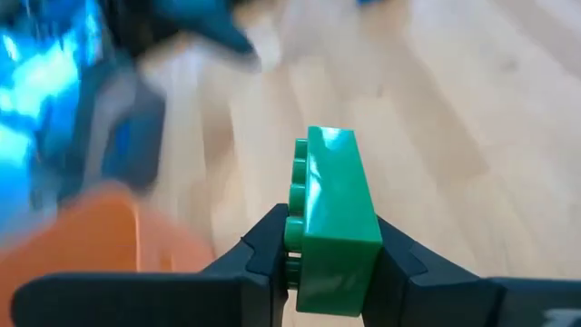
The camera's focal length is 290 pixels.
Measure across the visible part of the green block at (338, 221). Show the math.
True size ≈ 2.4 cm
Endpoints: (289, 217), (377, 225)
Size in pixels = √((377 − 289)² + (225 − 217)²) = 88 px
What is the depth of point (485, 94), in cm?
28.0
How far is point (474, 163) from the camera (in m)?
0.261
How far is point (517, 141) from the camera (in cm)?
25.3
